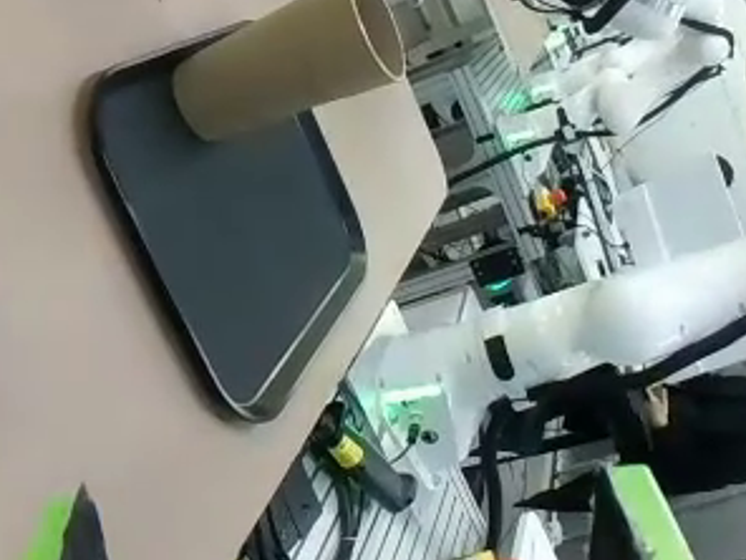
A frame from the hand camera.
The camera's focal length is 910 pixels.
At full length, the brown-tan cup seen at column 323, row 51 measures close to 16.6 cm.
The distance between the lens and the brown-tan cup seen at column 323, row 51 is 60.2 cm.
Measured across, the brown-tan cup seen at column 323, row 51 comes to 7.0 cm.
